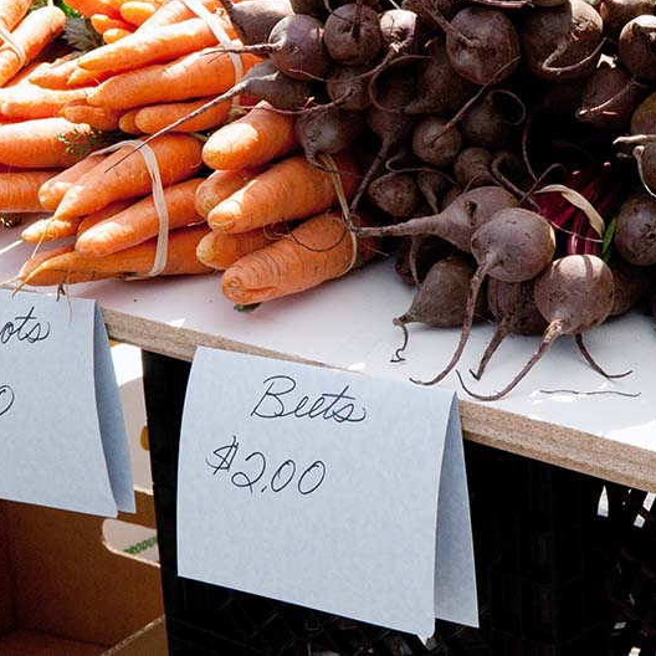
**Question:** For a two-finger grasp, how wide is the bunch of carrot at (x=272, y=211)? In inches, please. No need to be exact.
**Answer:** Looks like 5 in.

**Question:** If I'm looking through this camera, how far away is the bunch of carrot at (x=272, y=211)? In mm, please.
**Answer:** Estimated at 1518 mm.

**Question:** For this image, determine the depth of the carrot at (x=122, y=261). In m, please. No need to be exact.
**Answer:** That's 1.54 m.

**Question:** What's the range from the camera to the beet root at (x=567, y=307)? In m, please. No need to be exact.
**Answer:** Around 1.36 m.

